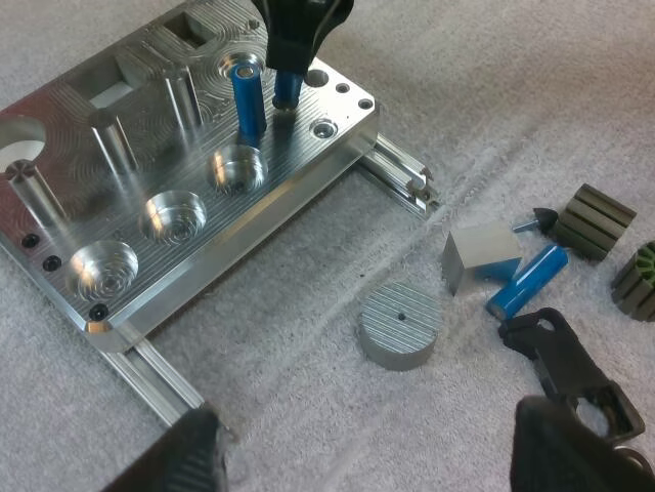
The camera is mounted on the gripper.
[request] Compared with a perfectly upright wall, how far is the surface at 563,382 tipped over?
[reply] 84 deg
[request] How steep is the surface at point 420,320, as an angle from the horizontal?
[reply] 1 deg
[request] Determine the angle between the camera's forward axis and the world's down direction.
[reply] 32 deg
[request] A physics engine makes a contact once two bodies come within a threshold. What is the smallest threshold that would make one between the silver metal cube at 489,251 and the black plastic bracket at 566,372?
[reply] 25 mm
